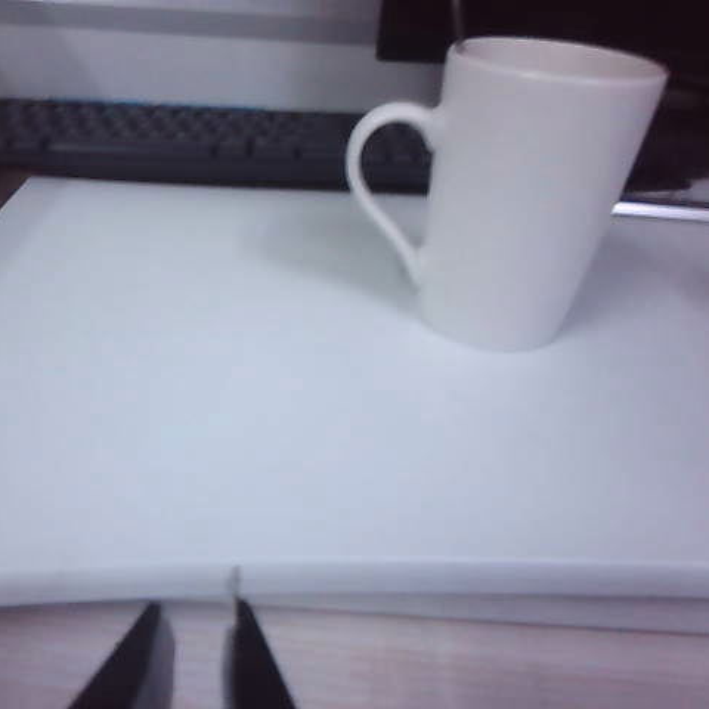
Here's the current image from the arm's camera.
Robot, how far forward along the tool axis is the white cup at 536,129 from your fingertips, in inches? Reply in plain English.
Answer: The remaining forward travel before the fingers are even with the white cup at 536,129 is 7.8 inches.
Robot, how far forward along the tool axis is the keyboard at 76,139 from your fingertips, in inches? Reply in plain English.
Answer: The remaining forward travel before the fingers are even with the keyboard at 76,139 is 16.4 inches.
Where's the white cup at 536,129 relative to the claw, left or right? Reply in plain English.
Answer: To line up with the white cup at 536,129, the gripper must shift right.
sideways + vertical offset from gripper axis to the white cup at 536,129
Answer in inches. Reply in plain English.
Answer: In the gripper's own frame, pointing the fingers straight at the white cup at 536,129 calls for a shift of 4.3 inches right and 1.2 inches up.
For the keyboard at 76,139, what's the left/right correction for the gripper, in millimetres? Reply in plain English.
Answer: Centering the tool tip on the keyboard at 76,139 calls for a sideways translation of 128 millimetres left.
